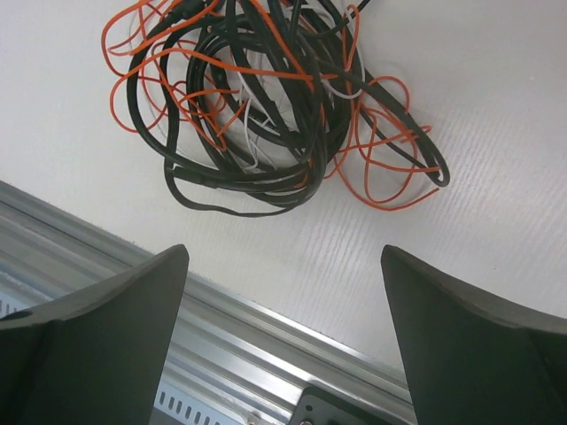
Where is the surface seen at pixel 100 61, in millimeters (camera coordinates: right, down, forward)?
(-154, -130, 286)

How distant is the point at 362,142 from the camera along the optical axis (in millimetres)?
240

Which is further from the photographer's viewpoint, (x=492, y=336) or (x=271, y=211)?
(x=271, y=211)

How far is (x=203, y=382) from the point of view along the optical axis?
33.2 centimetres

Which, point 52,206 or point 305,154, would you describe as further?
point 52,206

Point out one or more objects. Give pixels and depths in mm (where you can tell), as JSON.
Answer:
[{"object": "cables", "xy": [266, 106]}, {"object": "aluminium rail", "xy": [221, 354], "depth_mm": 321}]

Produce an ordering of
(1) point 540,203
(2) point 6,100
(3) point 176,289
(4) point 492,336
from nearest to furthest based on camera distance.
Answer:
(4) point 492,336
(3) point 176,289
(1) point 540,203
(2) point 6,100

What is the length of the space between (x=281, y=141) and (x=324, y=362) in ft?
0.628

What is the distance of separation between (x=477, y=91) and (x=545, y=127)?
0.045m

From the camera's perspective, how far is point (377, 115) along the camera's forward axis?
0.233 metres

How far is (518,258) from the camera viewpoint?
23.0cm

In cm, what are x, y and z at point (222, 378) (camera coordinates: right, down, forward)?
(-5.9, 15.3, 32.6)

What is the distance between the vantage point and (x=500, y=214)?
22.7 centimetres

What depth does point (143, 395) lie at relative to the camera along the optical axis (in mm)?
107

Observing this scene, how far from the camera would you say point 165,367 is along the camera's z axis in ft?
1.126

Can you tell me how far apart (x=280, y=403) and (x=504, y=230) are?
0.237 metres

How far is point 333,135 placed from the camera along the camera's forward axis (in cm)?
22.0
